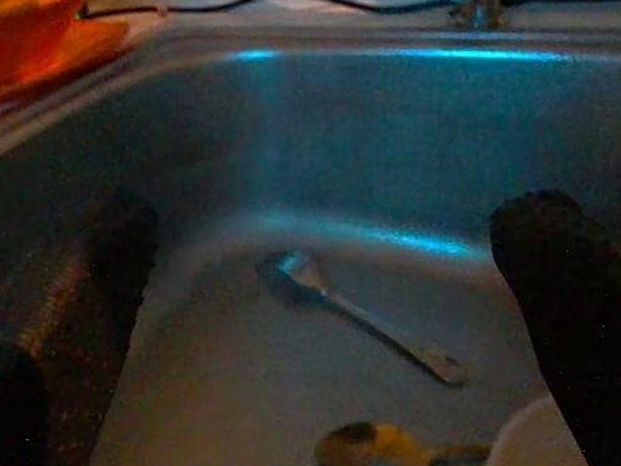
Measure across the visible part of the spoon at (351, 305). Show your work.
True span ≈ 17.1 cm
Edges: (264, 260), (456, 360)
Span in pixels = sqrt((456 - 264)^2 + (360 - 260)^2) = 216 px
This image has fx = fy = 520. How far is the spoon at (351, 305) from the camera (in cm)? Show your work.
Distance from the camera = focal length * true span / span in pixels = 520 * 17.1 / 216 = 41.2 cm
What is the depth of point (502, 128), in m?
0.358
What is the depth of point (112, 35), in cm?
42.2
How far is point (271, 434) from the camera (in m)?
0.325
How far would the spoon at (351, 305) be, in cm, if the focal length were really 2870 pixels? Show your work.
Distance from the camera = focal length * true span / span in pixels = 2870 * 17.1 / 216 = 227.2 cm
